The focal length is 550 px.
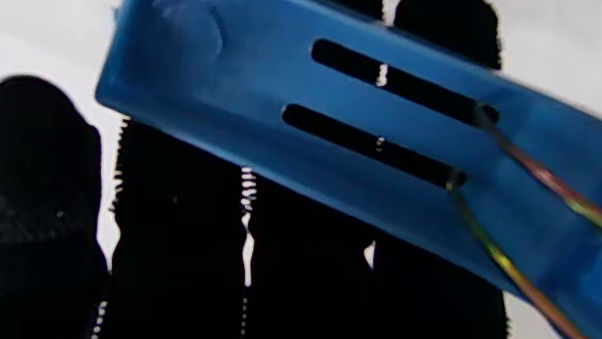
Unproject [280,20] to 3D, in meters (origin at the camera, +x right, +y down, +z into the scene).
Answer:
(-0.004, -0.026, 0.092)

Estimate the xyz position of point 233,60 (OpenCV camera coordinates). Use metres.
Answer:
(-0.012, -0.019, 0.095)

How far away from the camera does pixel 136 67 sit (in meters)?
0.096

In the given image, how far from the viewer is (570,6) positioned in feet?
1.743

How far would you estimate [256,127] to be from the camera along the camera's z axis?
97mm

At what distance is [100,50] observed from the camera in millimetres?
506

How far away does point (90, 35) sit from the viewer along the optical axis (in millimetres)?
501

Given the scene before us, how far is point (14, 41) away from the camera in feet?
1.631

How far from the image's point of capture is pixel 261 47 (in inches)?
3.69

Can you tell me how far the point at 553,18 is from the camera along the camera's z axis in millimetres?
533

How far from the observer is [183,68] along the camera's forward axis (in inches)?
3.76
